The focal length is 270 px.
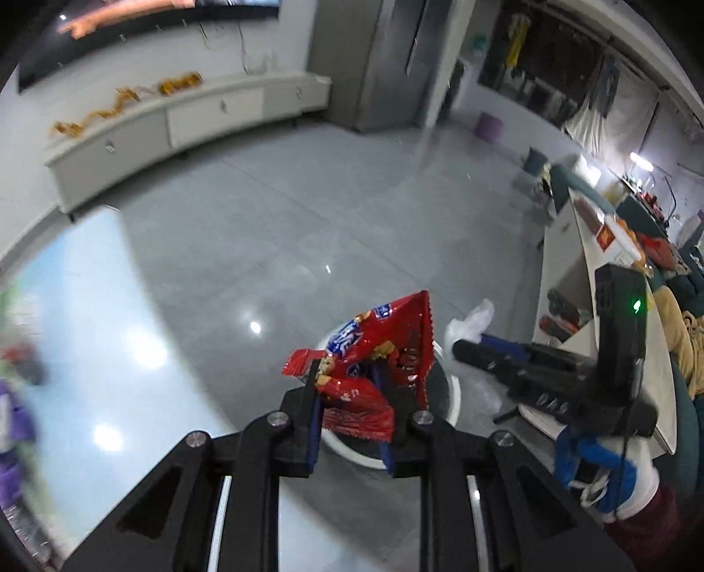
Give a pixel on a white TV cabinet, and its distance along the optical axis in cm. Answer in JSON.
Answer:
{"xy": [185, 119], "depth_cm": 93.7}

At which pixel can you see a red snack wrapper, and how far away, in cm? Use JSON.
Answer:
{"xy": [379, 352], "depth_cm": 11.6}

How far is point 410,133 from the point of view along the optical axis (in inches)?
78.38

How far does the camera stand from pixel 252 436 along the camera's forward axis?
0.221 ft

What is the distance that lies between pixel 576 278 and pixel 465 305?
0.444m

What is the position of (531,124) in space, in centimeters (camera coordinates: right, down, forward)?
(239.6, -225.5, 238.5)

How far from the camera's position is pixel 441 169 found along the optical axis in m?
1.604

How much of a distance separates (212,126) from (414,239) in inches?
47.15

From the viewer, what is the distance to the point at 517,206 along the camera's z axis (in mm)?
1578

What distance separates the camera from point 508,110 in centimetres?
245.7

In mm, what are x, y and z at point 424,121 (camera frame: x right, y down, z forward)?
(737, -1685, 2137)

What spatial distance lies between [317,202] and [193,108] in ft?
2.764

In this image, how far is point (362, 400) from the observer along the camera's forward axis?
85 mm

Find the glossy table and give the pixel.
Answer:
(88, 330)

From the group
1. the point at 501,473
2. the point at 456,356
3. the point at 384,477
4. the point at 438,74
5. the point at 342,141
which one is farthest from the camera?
the point at 438,74

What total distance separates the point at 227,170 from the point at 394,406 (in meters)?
1.391

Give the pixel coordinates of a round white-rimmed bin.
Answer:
(453, 396)

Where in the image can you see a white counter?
(585, 247)

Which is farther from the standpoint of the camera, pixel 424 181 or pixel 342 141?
pixel 342 141

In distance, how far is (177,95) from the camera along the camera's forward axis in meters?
0.838

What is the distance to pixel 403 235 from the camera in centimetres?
104.2

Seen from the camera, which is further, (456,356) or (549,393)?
(456,356)
